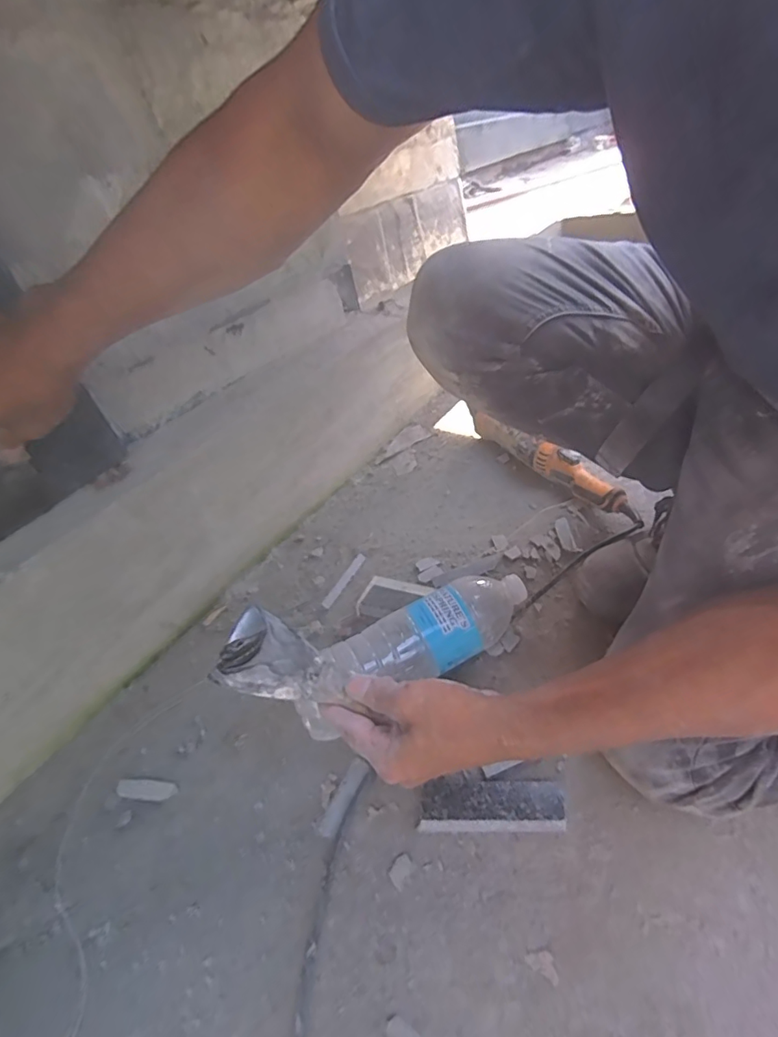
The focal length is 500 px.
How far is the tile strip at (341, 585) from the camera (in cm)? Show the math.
Opposite edges: (364, 554), (323, 608)
True span ≈ 8.8 cm
Span in pixels = √((364 - 323)² + (608 - 554)²) = 68 px
Distance = focal length · true span / span in pixels = 500 · 8.8 / 68 = 64.7 cm
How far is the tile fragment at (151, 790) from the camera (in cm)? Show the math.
Opposite edges: (116, 787), (178, 792)
True span ≈ 5.7 cm
Span in pixels = √((178 - 116)² + (792 - 787)²) = 62 px
Distance = focal length · true span / span in pixels = 500 · 5.7 / 62 = 46.0 cm
